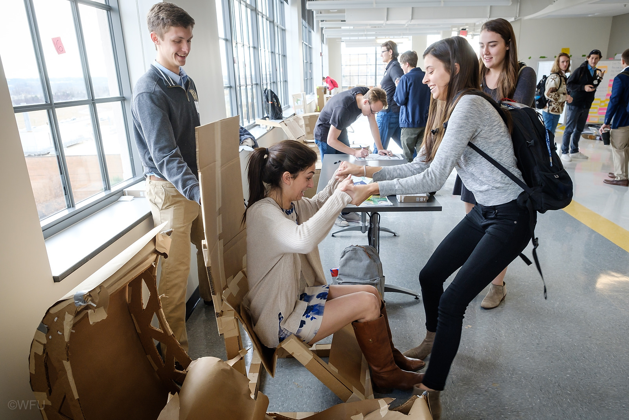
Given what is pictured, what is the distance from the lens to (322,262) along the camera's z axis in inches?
123

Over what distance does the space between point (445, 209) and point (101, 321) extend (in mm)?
3894

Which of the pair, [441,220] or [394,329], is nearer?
[394,329]

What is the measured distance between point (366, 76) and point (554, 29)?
38.7ft

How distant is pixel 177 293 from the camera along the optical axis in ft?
6.68

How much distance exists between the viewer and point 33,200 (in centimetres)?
139

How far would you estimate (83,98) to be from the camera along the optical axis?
2125 mm

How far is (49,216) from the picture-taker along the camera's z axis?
1.86 m

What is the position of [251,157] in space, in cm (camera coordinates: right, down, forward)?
(-24, -20, 157)

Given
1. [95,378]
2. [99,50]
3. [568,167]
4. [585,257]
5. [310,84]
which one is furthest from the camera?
[310,84]

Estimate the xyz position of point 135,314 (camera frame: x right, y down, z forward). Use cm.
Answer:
(-57, 33, 130)

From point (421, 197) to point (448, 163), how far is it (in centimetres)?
69

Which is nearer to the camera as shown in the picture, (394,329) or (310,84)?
(394,329)

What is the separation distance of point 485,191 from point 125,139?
2082mm

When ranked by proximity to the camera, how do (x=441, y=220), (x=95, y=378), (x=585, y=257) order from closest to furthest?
(x=95, y=378)
(x=585, y=257)
(x=441, y=220)

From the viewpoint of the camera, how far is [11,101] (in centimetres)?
129

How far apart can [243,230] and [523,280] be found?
2.17 m

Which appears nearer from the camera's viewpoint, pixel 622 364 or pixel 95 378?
pixel 95 378

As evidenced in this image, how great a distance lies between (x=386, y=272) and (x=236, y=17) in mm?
4083

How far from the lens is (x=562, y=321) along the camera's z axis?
237 cm

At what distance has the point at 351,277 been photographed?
2.30 meters

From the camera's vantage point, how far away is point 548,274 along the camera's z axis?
2.92 metres

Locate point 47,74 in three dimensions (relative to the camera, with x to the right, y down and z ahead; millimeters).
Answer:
(-1197, -605, 1835)
